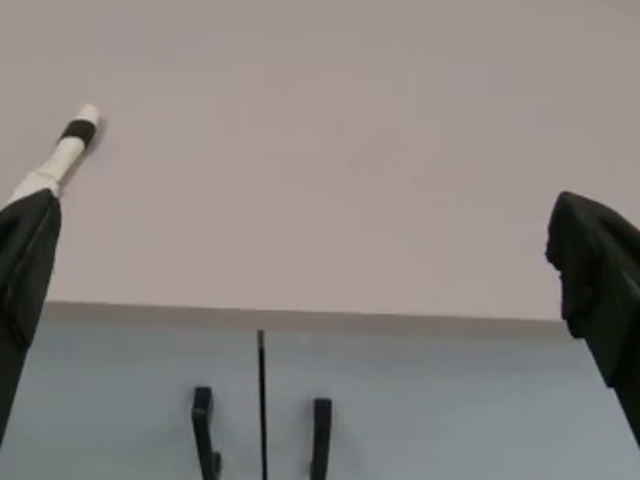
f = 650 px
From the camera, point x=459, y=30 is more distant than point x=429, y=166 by 14 centimeters.
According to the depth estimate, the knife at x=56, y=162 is 40 centimeters from the camera.
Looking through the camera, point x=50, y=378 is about 42 centimeters away.
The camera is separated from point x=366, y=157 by 42 centimeters.
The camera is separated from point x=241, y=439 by 47 centimeters.
